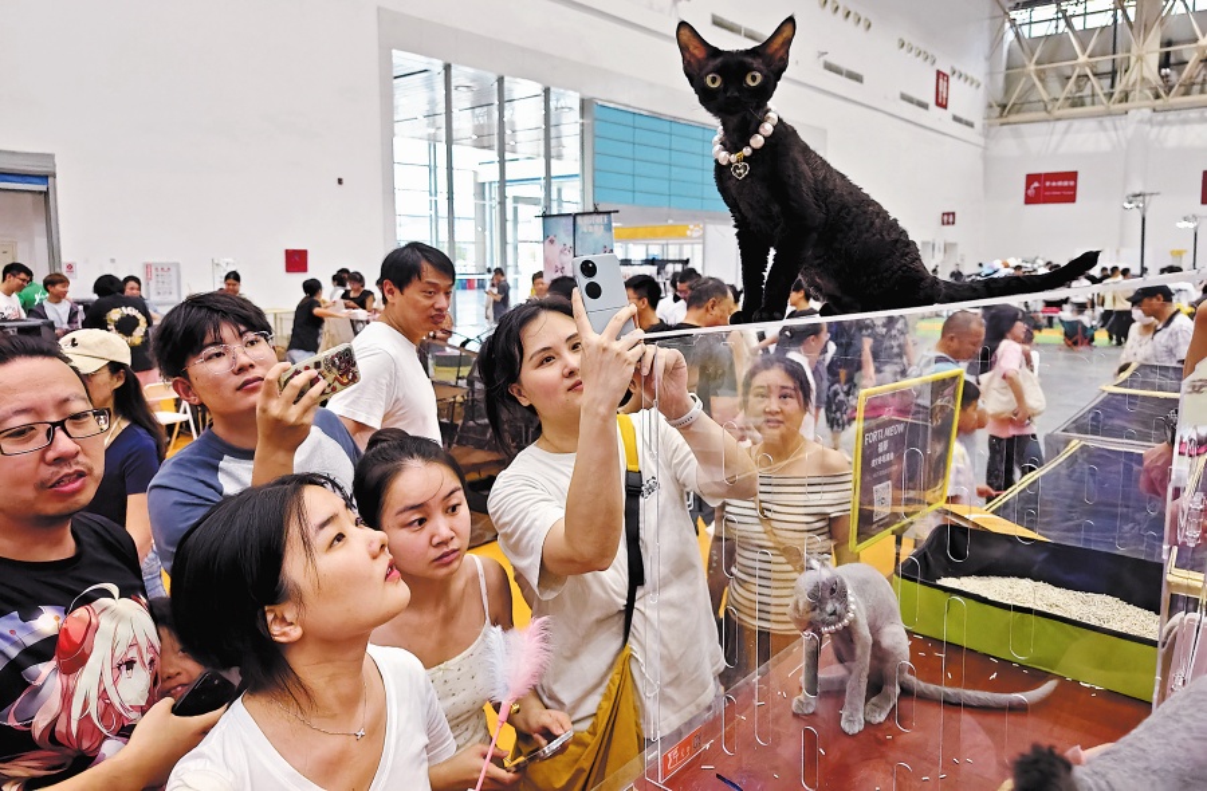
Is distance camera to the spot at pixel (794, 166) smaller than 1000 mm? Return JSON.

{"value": false}

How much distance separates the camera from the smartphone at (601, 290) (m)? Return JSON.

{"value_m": 1.487}

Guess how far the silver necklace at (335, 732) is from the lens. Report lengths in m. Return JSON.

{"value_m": 1.423}

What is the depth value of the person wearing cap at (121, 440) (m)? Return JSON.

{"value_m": 2.550}

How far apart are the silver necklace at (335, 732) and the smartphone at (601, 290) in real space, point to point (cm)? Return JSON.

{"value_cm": 71.9}

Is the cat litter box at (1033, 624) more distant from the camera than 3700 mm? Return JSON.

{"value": false}

